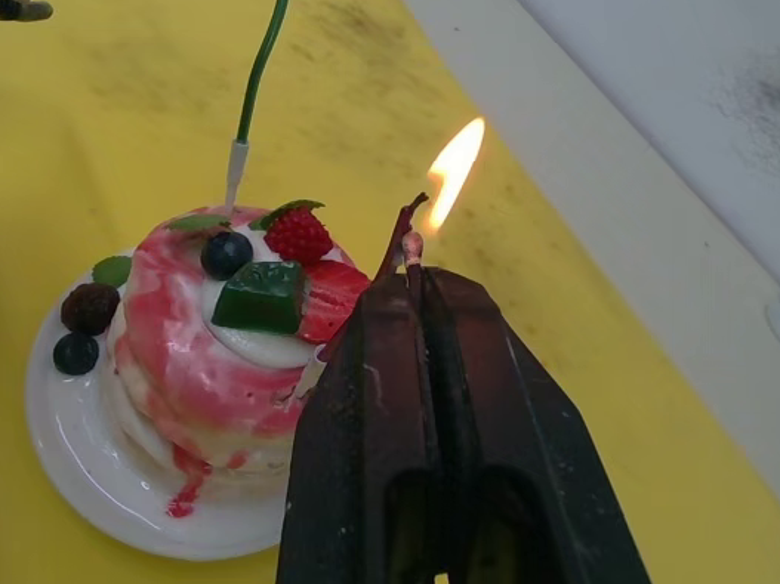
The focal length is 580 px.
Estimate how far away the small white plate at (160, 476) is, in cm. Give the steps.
Physical span ≈ 9.6 cm
Opposite edges: (28, 367), (252, 552)
Apparent span = √((252 - 28)² + (552 - 367)²) = 291 px
Depth = focal length × physical span / apparent span = 580 × 9.6 / 291 = 19.1 cm
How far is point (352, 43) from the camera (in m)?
0.456
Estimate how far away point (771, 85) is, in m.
0.557
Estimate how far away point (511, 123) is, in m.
0.507
